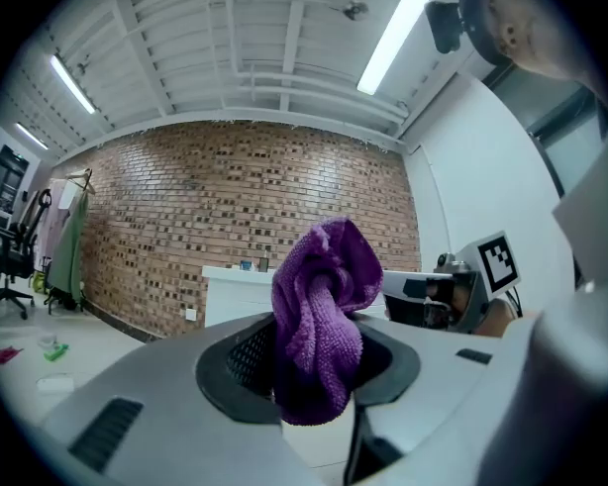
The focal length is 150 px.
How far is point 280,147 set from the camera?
1.396m

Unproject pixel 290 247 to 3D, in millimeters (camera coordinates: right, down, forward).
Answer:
(-109, 40, 1208)

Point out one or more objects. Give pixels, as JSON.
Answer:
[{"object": "cloth", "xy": [320, 324]}]

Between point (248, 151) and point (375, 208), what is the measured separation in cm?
143.3

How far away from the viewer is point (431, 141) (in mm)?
1219

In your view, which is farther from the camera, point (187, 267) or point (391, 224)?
point (391, 224)

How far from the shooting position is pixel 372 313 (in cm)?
72.5

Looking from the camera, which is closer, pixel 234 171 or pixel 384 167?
pixel 234 171

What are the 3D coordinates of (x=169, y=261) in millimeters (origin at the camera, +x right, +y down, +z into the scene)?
(-1136, 163, 1016)

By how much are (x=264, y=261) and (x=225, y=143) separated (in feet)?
4.419

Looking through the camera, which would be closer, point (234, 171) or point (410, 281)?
point (410, 281)

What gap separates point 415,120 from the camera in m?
1.383

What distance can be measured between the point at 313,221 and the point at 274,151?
2.747 ft

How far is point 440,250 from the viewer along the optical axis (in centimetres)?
120.2

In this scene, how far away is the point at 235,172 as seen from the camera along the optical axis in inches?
49.54

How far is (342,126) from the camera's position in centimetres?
154.1

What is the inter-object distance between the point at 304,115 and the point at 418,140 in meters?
1.471

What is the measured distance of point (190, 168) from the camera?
1194 mm
